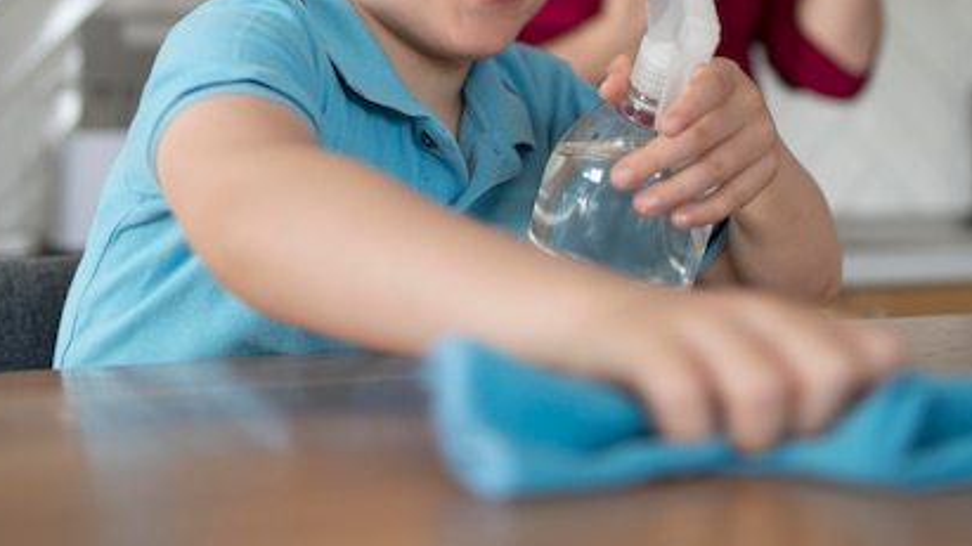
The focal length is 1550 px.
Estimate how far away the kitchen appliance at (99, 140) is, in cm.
218.2
